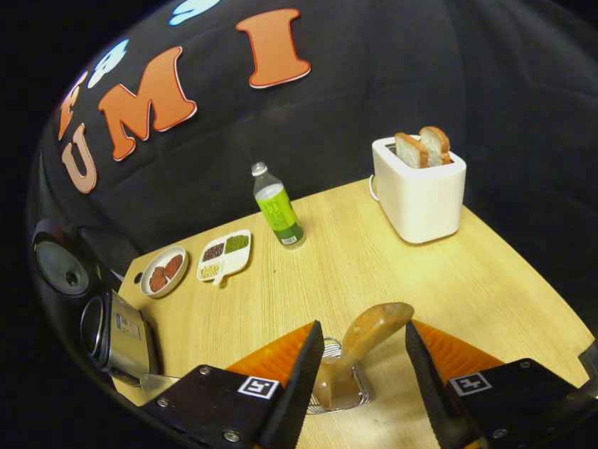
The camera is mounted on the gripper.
Q: Length of the straight line joining pixel (517, 297) and pixel (394, 53)?
A) 72.3 cm B) 240.2 cm C) 131.8 cm D) 437.7 cm
A: A)
Q: Roughly how far is pixel (262, 226) from pixel (444, 276) in the actual scene?
A) 79.4 cm B) 27.9 cm C) 134.1 cm D) 47.1 cm
A: D)
Q: Quick one: depth of pixel (178, 242)?
A) 165.2 cm B) 793.0 cm C) 75.4 cm D) 362.0 cm
A: C)
Q: Of the two, pixel (367, 89) and pixel (517, 297), which one is farther back?
A) pixel (517, 297) B) pixel (367, 89)
A: B)
Q: What is the direct line distance between pixel (178, 242) and pixel (275, 240)?
A) 72.0 cm B) 44.2 cm
A: B)
Q: Is pixel (444, 276) in front of pixel (275, 240), as seen from the camera?
A) No B) Yes
A: B)
